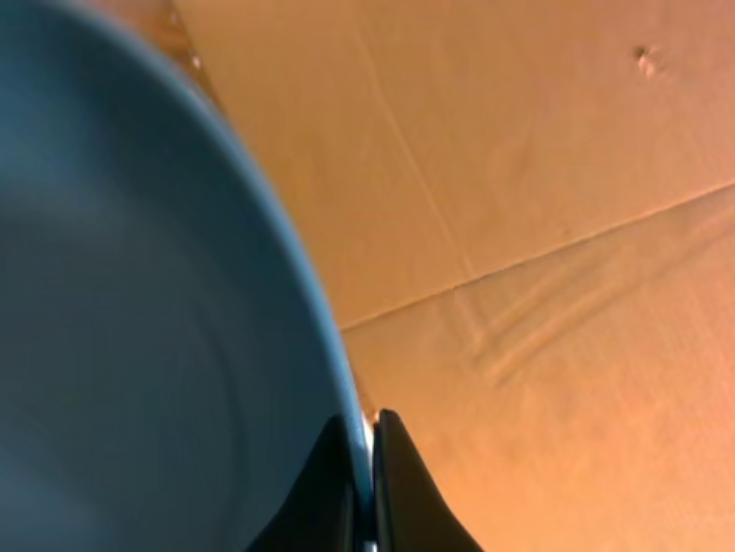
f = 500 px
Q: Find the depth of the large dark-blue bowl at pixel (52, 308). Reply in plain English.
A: Maybe 5.1 inches.
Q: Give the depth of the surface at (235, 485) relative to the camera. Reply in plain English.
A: It's about 5.0 inches away.
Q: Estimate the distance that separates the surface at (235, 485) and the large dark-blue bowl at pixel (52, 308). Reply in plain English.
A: I get 2.7 inches.
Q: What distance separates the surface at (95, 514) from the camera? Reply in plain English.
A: Roughly 5.2 inches.
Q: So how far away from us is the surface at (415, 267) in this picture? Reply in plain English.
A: Looks like 19.7 inches.
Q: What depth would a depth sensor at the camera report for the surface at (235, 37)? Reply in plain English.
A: Maybe 19.7 inches.
